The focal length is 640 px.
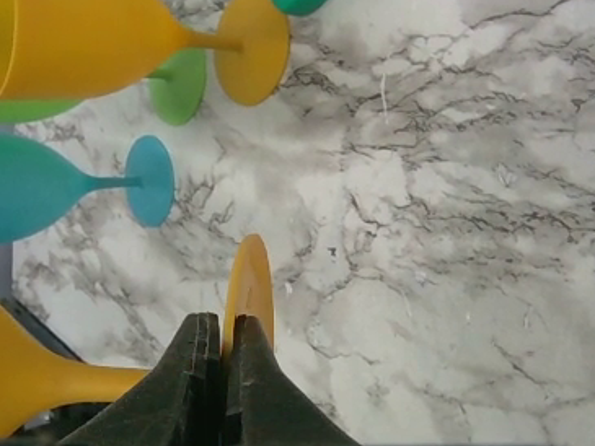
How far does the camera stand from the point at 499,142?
0.30m

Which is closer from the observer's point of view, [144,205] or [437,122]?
[437,122]

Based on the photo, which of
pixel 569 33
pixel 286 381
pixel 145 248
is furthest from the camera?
pixel 145 248

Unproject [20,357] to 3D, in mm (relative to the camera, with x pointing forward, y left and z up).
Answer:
(151, 68, -33)

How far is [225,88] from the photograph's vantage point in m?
0.44

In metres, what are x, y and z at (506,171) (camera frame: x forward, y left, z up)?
(0.298, -0.094, 0.023)

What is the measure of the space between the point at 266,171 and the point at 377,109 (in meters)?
0.10

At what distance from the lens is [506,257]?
0.30 metres

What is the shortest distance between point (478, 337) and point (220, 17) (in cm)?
27.0

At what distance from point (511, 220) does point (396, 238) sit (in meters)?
0.07

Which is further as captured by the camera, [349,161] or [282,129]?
[282,129]

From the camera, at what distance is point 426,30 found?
323 millimetres

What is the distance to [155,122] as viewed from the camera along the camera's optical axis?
0.51 metres

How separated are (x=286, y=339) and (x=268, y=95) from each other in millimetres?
157

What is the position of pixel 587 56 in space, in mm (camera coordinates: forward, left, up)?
(269, -118, 68)

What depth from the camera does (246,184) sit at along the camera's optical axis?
431 mm

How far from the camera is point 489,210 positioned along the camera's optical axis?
1.000ft

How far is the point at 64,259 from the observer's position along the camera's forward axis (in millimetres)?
654

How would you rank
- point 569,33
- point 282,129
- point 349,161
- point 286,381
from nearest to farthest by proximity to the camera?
point 286,381 < point 569,33 < point 349,161 < point 282,129

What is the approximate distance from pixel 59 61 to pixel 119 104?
250 millimetres

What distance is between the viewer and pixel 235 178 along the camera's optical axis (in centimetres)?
43.9

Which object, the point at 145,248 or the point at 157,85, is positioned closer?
the point at 157,85

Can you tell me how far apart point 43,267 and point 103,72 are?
1.440 ft
